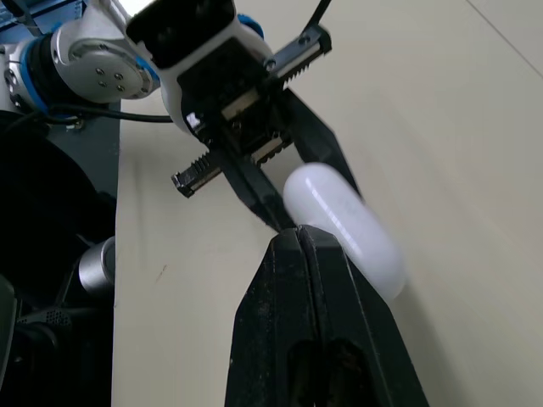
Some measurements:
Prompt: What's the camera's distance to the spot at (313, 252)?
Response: ~7.4 centimetres

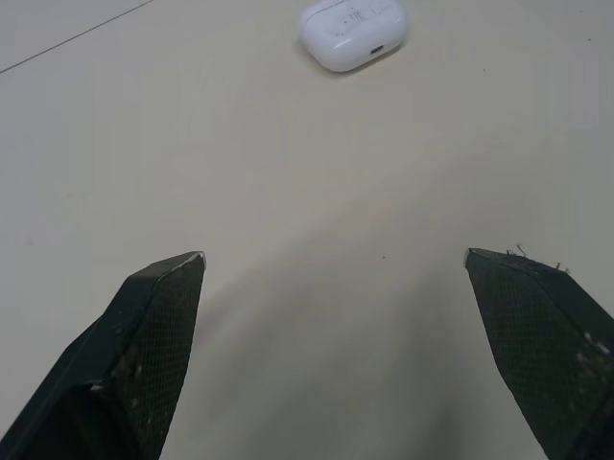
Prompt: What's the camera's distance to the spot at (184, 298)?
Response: ~8.4 centimetres

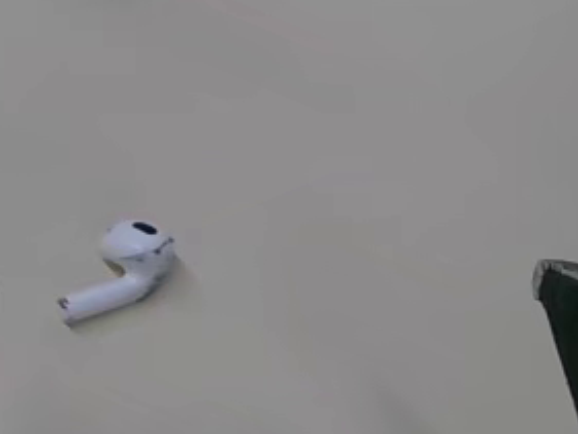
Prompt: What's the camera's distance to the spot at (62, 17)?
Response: ~21.8 centimetres

